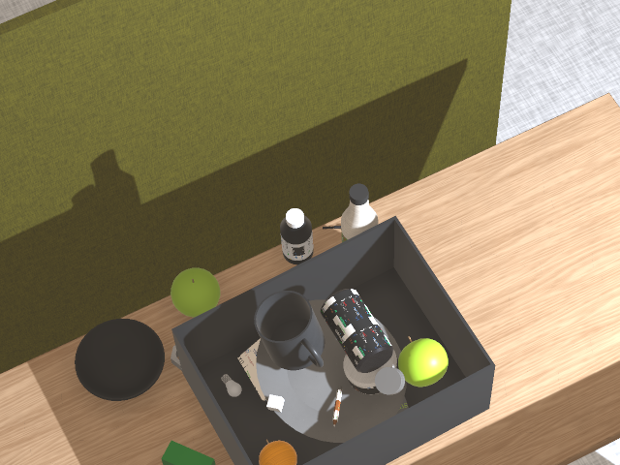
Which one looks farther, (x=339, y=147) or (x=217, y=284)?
(x=339, y=147)

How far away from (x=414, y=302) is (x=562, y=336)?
0.249m

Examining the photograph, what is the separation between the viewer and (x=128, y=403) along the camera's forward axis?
2.814m

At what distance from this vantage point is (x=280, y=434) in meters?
2.775

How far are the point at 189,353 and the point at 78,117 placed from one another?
0.486m

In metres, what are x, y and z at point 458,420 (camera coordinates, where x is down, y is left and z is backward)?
(0.299, -0.236, -2.758)

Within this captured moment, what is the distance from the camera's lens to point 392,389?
2.657 meters

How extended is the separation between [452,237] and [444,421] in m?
0.358

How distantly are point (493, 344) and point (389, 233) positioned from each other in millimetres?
252

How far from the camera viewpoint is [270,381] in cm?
269.8

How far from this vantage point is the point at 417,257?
2744 millimetres

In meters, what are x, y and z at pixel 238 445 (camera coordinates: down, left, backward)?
(0.317, 0.106, -2.591)

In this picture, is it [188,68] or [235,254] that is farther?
[235,254]

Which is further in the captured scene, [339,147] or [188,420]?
[339,147]

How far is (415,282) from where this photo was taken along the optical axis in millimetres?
2827

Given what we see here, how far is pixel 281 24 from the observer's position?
304.3 centimetres

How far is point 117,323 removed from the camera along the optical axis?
2.851 m
